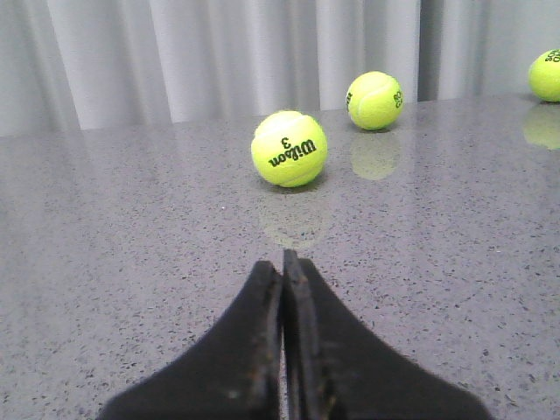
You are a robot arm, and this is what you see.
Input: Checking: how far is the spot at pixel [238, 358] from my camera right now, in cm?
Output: It's about 6.7cm away.
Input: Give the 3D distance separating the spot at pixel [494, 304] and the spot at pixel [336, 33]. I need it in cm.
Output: About 48.1cm apart.
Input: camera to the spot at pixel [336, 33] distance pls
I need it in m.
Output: Around 0.613m.
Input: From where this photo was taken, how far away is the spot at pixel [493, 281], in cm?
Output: 24.3cm.
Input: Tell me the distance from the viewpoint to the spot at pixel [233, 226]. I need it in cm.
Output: 33.7cm or so.
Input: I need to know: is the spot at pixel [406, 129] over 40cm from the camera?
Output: yes
